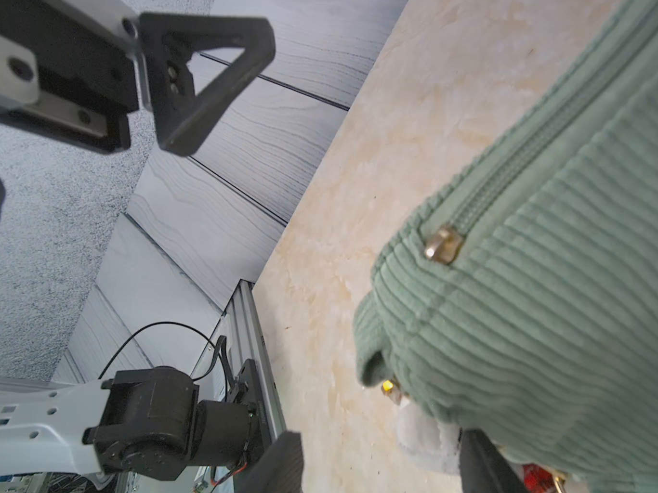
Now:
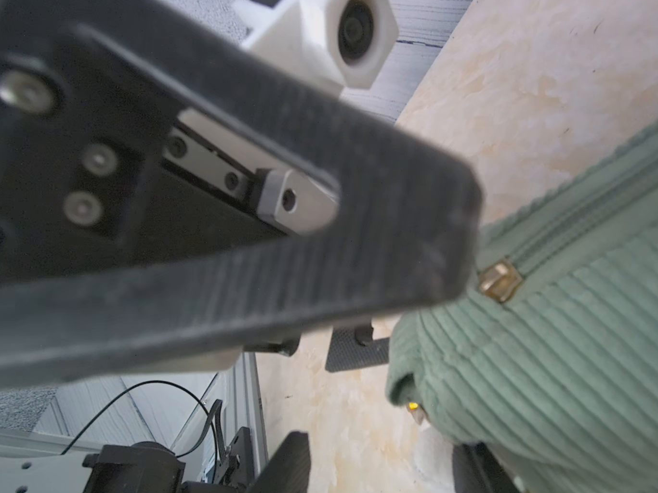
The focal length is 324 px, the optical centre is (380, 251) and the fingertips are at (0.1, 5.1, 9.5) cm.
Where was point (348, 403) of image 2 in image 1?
[341, 321]
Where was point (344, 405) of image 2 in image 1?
[338, 324]
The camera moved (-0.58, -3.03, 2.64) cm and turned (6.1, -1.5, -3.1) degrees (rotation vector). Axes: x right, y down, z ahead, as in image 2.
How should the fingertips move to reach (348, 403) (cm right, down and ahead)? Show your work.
Match in image 1: (341, 321)
Lens distortion: small, but non-square pixels can throw off triangulation
Depth by eye ≈ 29.7 cm
Right of the camera ≈ -2.9 cm
Down from the camera ≈ 12.9 cm
From the fingertips = (right, down, depth) - fingertips = (-2.9, 12.9, 29.7) - (0.1, 5.1, 9.5) = (-3.0, 7.8, 20.2) cm
If I closed now, would that point be between the fingertips? no
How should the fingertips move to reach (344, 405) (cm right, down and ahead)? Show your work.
Match in image 1: (338, 324)
Lens distortion: small, but non-square pixels can throw off triangulation
Depth by eye ≈ 30.1 cm
Right of the camera ≈ -3.3 cm
Down from the camera ≈ 13.3 cm
From the fingertips = (right, down, depth) - fingertips = (-3.3, 13.3, 30.1) - (0.1, 5.1, 9.5) = (-3.4, 8.2, 20.6) cm
If I closed now, would that point be between the fingertips? no
